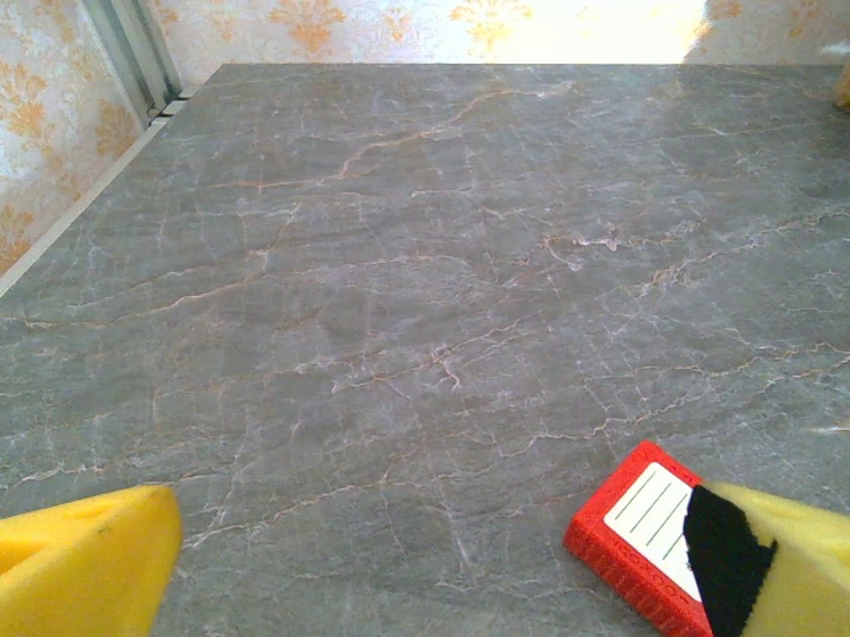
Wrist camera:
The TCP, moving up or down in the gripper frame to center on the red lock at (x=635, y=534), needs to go 4.4 centimetres down.
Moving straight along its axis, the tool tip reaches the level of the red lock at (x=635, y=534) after 3.5 centimetres.
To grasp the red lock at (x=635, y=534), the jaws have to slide right.
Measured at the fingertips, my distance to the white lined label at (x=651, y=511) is 8.7 centimetres.
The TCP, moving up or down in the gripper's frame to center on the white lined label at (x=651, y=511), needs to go 4.1 centimetres down.
